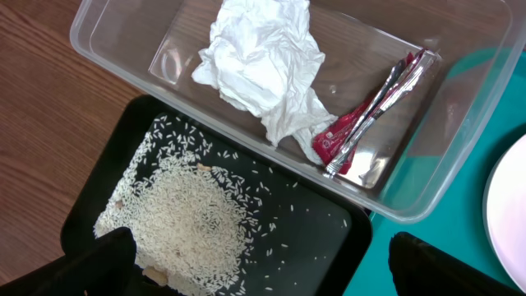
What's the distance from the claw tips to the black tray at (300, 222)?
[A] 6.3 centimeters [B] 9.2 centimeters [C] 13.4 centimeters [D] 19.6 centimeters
[D] 19.6 centimeters
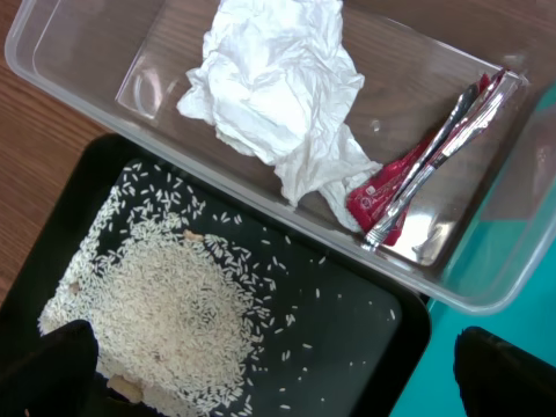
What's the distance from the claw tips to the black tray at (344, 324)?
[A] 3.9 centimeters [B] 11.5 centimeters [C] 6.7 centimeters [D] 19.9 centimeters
[D] 19.9 centimeters
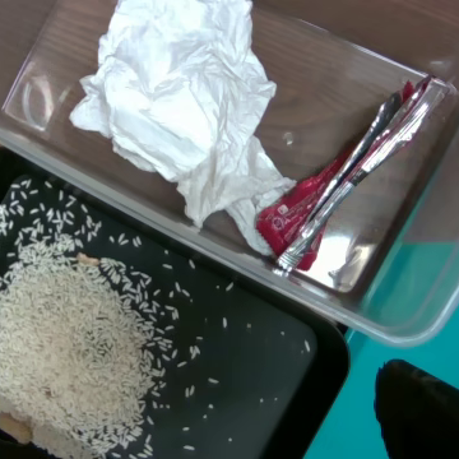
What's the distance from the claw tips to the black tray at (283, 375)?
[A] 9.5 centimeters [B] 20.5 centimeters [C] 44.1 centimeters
[B] 20.5 centimeters
